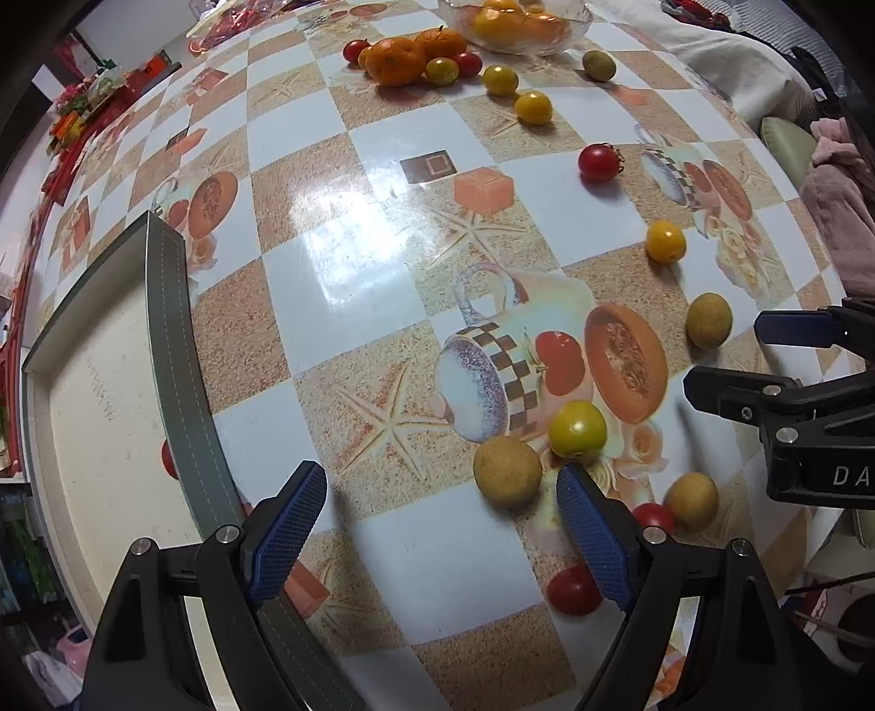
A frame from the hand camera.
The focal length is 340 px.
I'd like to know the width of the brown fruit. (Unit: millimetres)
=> 23 millimetres
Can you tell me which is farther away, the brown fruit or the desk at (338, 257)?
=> the desk
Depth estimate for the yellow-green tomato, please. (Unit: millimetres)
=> 110 millimetres
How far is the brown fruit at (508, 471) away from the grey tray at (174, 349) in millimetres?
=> 148 millimetres
